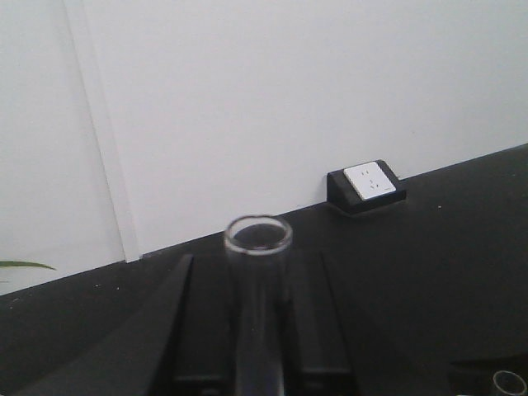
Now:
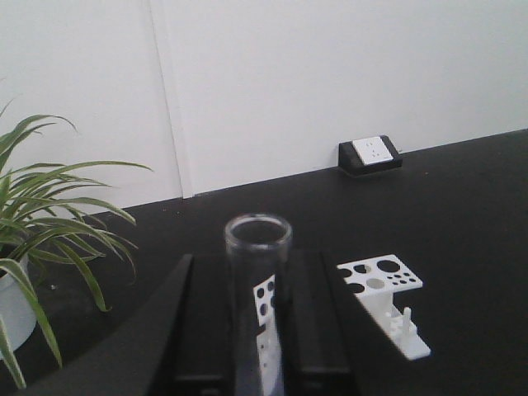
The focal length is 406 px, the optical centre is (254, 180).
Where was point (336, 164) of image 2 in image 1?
[324, 199]
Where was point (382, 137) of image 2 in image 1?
[379, 162]
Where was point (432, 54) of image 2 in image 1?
[432, 59]
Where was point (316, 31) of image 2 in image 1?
[294, 32]
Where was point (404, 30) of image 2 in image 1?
[400, 29]
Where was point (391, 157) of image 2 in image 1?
[393, 189]
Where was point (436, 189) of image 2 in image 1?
[459, 230]
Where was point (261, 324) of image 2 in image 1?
moved
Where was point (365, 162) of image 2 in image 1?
[364, 197]
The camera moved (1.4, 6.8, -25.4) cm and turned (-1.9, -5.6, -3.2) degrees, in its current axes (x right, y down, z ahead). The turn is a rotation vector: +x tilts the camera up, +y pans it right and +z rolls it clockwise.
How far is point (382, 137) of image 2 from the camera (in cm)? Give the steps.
In image 1: (379, 162)
Lens distortion: small
Corrected for the turn = (379, 162) rotated by (1.9, 5.6, 3.2) degrees = (425, 156)
Shift in x = 425 - 382 = 43 px
Pixels from centre = 425 - 254 = 171 px
Depth = (focal length * move right - pixels from centre * move ahead) / shift = (406 * 1.4 - 171 * (-25.4)) / 43 = (568.4 - (-4343.4)) / 43 = 4911.8 / 43 = 114.2 cm
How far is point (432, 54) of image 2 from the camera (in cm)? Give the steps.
In image 1: (432, 59)
Lens distortion: small
Corrected for the turn = (432, 59) rotated by (1.9, 5.6, 3.2) degrees = (491, 50)
Shift in x = 491 - 432 = 59 px
Pixels from centre = 491 - 254 = 237 px
Depth = (focal length * move right - pixels from centre * move ahead) / shift = (406 * 1.4 - 237 * (-25.4)) / 59 = (568.4 - (-6019.8)) / 59 = 6588.2 / 59 = 111.7 cm
